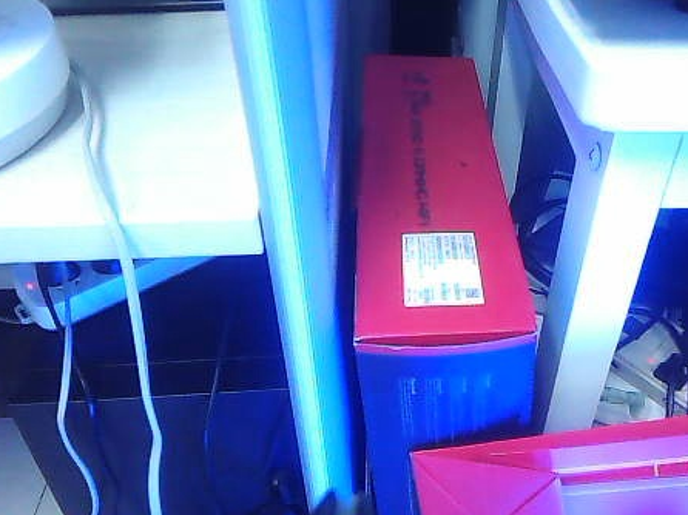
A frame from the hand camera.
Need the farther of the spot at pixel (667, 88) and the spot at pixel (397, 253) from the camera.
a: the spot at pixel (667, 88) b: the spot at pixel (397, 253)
b: the spot at pixel (397, 253)
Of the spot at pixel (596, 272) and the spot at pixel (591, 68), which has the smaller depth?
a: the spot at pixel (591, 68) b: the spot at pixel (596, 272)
a: the spot at pixel (591, 68)
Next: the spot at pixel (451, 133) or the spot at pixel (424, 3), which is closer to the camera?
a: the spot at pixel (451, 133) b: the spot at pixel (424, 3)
a: the spot at pixel (451, 133)
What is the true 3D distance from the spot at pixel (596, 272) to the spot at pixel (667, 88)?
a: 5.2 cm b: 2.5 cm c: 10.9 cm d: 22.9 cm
c: 10.9 cm
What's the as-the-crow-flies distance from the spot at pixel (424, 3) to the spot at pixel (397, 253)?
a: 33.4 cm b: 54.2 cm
b: 54.2 cm
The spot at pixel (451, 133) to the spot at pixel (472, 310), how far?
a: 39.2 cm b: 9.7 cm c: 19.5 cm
c: 19.5 cm
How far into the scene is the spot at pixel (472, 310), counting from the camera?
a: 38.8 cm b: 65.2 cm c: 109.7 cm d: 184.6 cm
a: 38.8 cm
